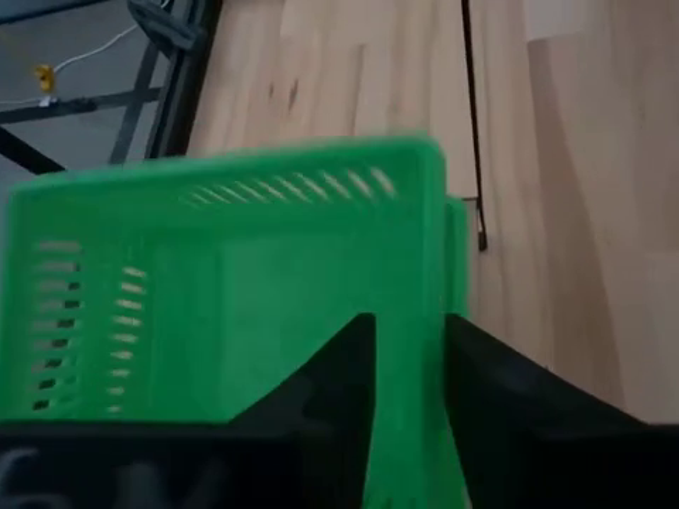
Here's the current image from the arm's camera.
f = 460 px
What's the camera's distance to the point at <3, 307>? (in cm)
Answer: 14.4 cm
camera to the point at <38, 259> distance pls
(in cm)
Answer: 15.2 cm
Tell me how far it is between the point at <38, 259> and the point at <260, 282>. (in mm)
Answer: 70 mm
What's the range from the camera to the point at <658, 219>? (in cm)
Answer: 22.2 cm
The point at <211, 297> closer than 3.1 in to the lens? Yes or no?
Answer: no
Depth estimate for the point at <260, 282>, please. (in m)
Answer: 0.167 m
